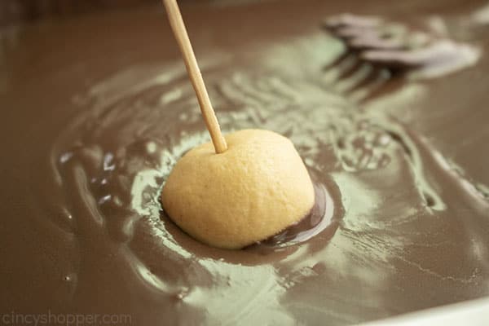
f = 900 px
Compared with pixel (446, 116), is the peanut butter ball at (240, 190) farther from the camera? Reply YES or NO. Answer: NO.
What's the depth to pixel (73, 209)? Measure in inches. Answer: Around 6.7 inches.
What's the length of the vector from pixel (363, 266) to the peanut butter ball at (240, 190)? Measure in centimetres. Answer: Around 2.6 centimetres.
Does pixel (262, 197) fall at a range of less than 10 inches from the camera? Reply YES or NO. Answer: YES.
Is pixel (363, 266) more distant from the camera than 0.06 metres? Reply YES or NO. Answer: YES.
